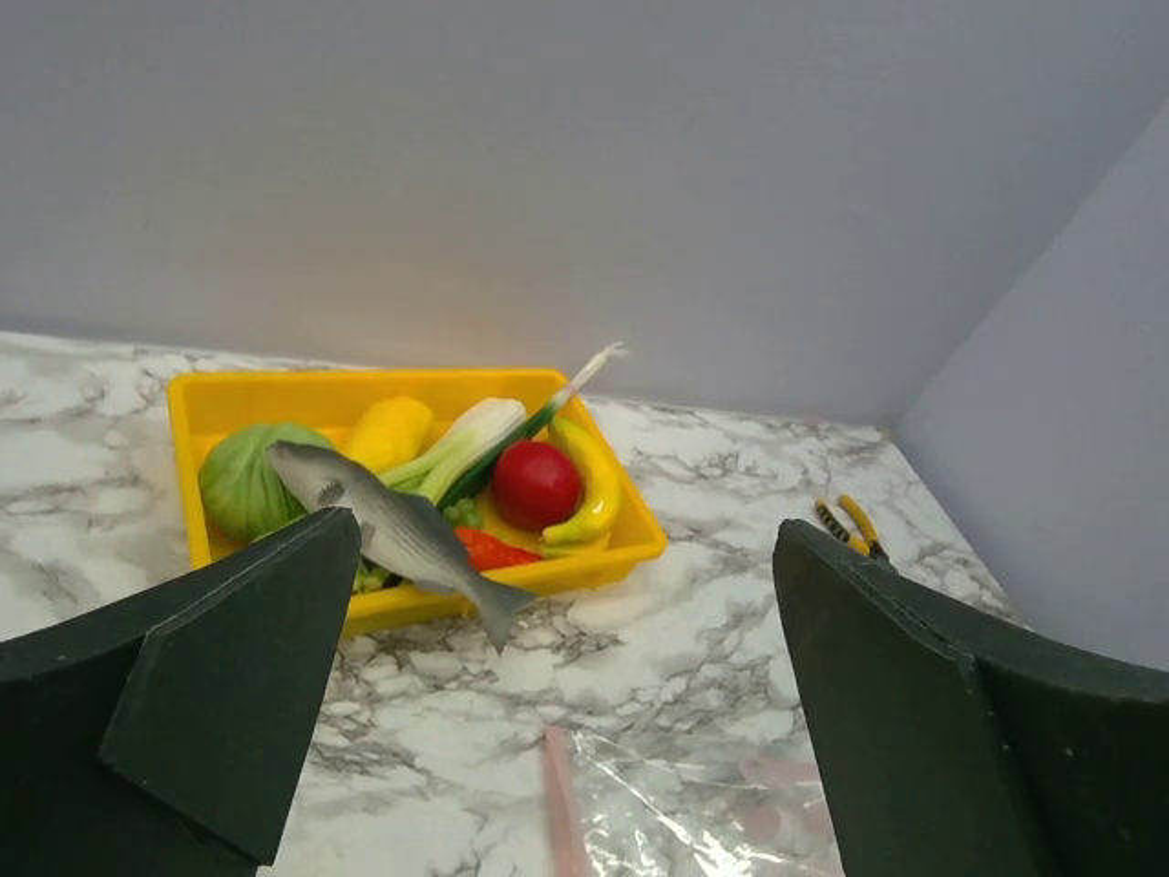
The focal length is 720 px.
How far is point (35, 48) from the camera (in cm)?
49.5
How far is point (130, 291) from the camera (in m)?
0.632
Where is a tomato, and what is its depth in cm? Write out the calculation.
Position in the image: (534, 479)
Endpoints: (493, 472), (578, 500)
Span in pixels = sqrt((578 - 493)^2 + (500 - 472)^2) = 89 px
Real span: about 7.9 cm
Depth = focal length * real span / span in pixels = 720 * 7.9 / 89 = 63.9 cm
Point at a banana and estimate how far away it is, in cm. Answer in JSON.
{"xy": [594, 519], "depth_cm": 61.1}
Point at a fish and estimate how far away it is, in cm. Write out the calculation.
Position in the image: (408, 538)
Endpoints: (276, 442), (515, 613)
Span in pixels = sqrt((515 - 276)^2 + (613 - 442)^2) = 294 px
Real span: about 20.4 cm
Depth = focal length * real span / span in pixels = 720 * 20.4 / 294 = 50.0 cm
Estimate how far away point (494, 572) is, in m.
0.543
